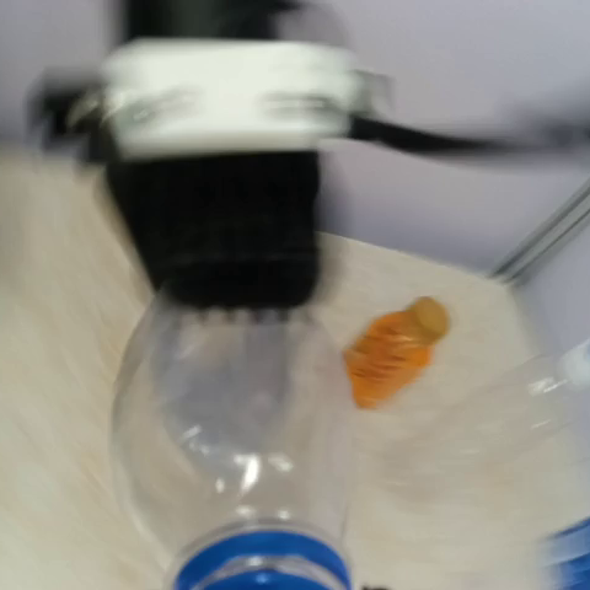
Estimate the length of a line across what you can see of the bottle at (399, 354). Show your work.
Real size ≈ 6.3 cm
Edge pixels: (375, 319), (415, 377)
Size in pixels = √((415 − 375)² + (377 − 319)²) = 70 px
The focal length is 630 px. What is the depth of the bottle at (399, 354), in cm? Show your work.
Distance = focal length × real size / size in pixels = 630 × 6.3 / 70 = 56.7 cm
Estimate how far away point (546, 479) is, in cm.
63.9
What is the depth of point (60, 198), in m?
0.580
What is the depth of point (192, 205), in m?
0.111
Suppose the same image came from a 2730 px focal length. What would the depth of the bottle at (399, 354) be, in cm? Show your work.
Distance = focal length × real size / size in pixels = 2730 × 6.3 / 70 = 245.7 cm
